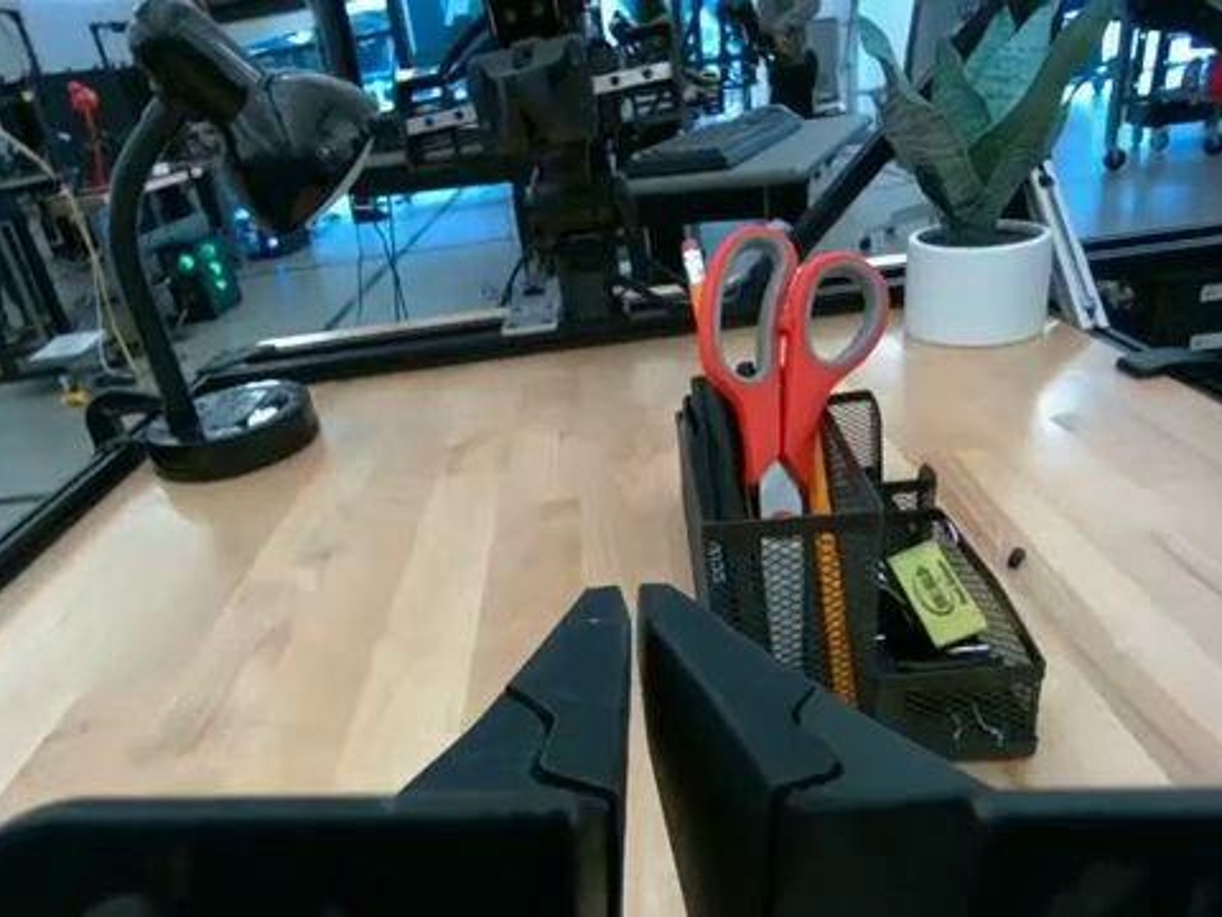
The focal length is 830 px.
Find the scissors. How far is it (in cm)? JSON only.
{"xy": [780, 396], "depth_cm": 30.0}
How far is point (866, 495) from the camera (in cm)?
26.6
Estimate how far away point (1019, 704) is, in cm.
27.1
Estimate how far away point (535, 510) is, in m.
0.480
